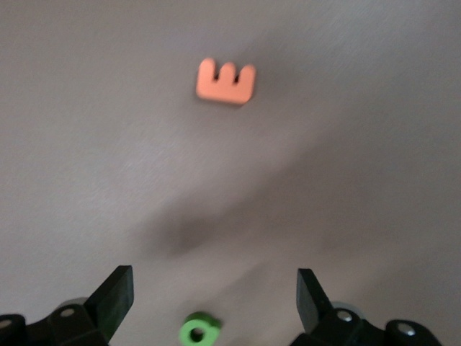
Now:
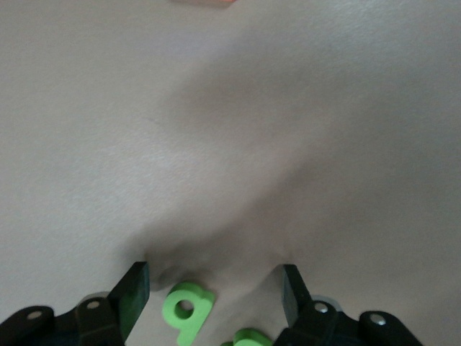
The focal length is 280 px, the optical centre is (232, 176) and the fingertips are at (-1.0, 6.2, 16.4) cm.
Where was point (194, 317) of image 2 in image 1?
[205, 341]
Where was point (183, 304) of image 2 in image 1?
[195, 330]
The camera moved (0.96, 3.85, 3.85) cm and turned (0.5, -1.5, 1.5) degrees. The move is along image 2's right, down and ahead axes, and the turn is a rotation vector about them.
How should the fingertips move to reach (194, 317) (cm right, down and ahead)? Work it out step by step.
Match in image 1: (205, 341)
Lens distortion: small
With the camera's turn undone = (205, 341) rotated by (-0.5, 1.5, -1.5) degrees = (217, 345)
Parallax in y = 345 - 317 = 28 px
Pixels from centre = 345 - 176 = 169 px
Depth = (focal length * move down - pixels from centre * move ahead) / parallax = (280 * 3.85 - 169 * 3.85) / 28 = (1078 - 650.65) / 28 = 427.35 / 28 = 15.3 cm
Right of the camera = (x - centre x) * depth / focal length = (194 - 232) * 15.3 / 280 = -2.1 cm
Down from the camera = (y - centre y) * depth / focal length = (317 - 176) * 15.3 / 280 = 7.7 cm
From the fingertips = (right, down, depth) - fingertips = (-2.1, 7.7, 15.3) - (-1.0, 6.2, 16.4) = (-1.1, 1.5, -1.1) cm
Between the fingers? maybe
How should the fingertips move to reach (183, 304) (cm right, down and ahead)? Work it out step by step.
Match in image 1: (195, 330)
Lens distortion: small
With the camera's turn undone = (195, 330) rotated by (-0.5, 1.5, -1.5) degrees = (206, 334)
Parallax in y = 334 - 304 = 30 px
Pixels from centre = 334 - 176 = 158 px
Depth = (focal length * move down - pixels from centre * move ahead) / parallax = (280 * 3.85 - 158 * 3.85) / 30 = (1078 - 608.3) / 30 = 469.7 / 30 = 15.7 cm
Right of the camera = (x - centre x) * depth / focal length = (183 - 232) * 15.7 / 280 = -2.7 cm
Down from the camera = (y - centre y) * depth / focal length = (304 - 176) * 15.7 / 280 = 7.2 cm
From the fingertips = (right, down, depth) - fingertips = (-2.7, 7.2, 15.7) - (-1.0, 6.2, 16.4) = (-1.7, 1.0, -0.7) cm
Between the fingers? yes
